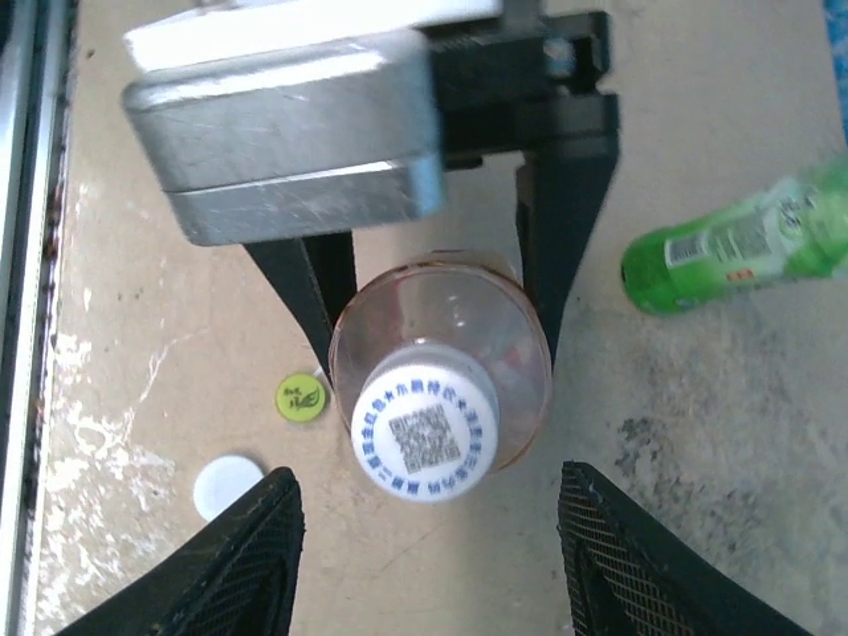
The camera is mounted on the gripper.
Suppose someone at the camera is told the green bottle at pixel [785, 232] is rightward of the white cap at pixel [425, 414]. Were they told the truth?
Yes
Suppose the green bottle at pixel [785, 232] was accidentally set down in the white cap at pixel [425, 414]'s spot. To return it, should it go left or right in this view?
Right
